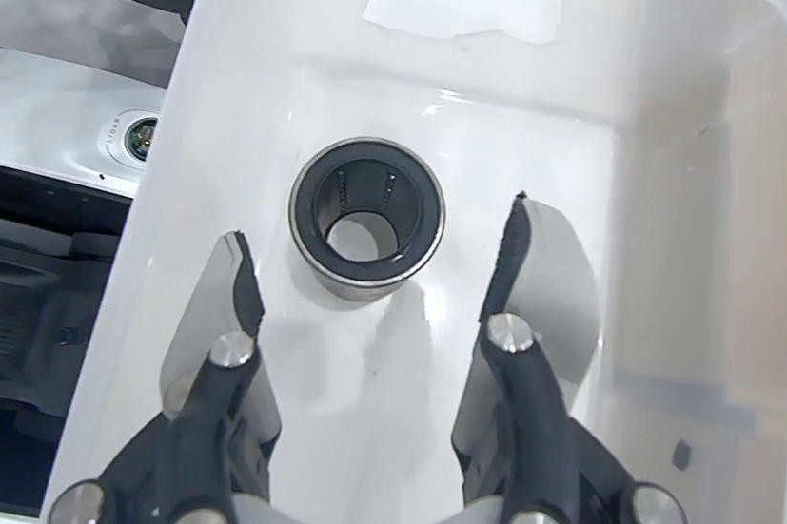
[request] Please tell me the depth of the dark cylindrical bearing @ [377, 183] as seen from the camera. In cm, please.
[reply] 17.0 cm
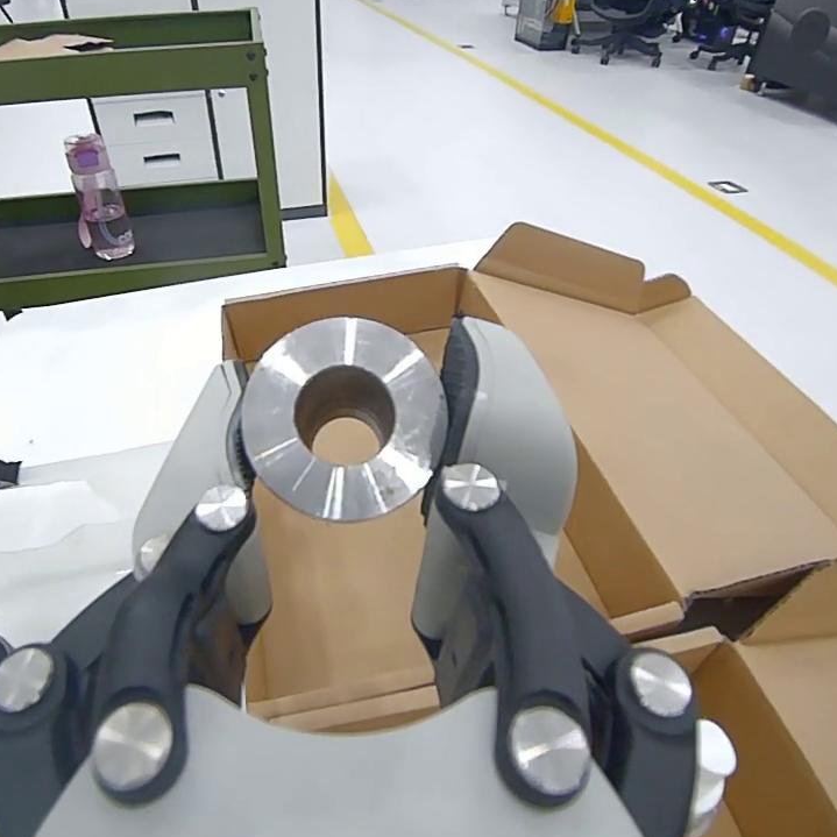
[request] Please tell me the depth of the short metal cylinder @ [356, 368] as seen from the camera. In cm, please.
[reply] 11.2 cm
